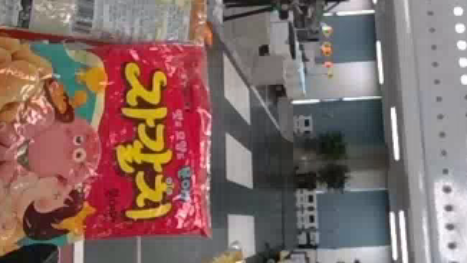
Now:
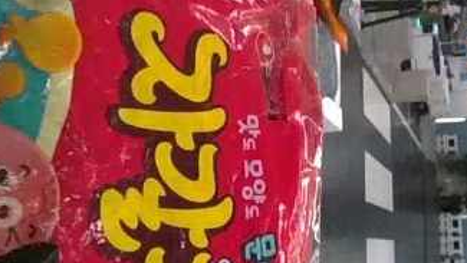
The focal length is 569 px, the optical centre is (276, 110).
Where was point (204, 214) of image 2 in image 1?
[160, 156]
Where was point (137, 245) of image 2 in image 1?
[132, 170]
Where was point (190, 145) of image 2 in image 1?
[152, 125]
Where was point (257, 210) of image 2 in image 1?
[182, 155]
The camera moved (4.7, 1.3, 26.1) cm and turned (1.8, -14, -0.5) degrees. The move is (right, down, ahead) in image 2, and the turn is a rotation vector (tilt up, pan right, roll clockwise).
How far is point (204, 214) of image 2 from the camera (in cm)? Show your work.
In image 1: (160, 156)
Lens distortion: small
Corrected for the turn = (160, 156) rotated by (-1.8, 14, 0.5) degrees = (300, 173)
Parallax in x = 300 − 204 = 96 px
Pixels from centre = 300 − 276 = 24 px
Depth = (focal length × move right − pixels from centre × move ahead) ÷ parallax = (569 × 4.7 − 24 × 26.1) ÷ 96 = (2674.3 − 626.4) ÷ 96 = 2047.9 ÷ 96 = 21.3 cm
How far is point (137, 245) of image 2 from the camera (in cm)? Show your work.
In image 1: (132, 170)
Lens distortion: small
Corrected for the turn = (132, 170) rotated by (-1.8, 14, 0.5) degrees = (273, 185)
Parallax in x = 273 − 137 = 136 px
Pixels from centre = 273 − 276 = -3 px
Depth = (focal length × move right − pixels from centre × move ahead) ÷ parallax = (569 × 4.7 − (-3) × 26.1) ÷ 136 = (2674.3 − (-78.3)) ÷ 136 = 2752.6 ÷ 136 = 20.2 cm
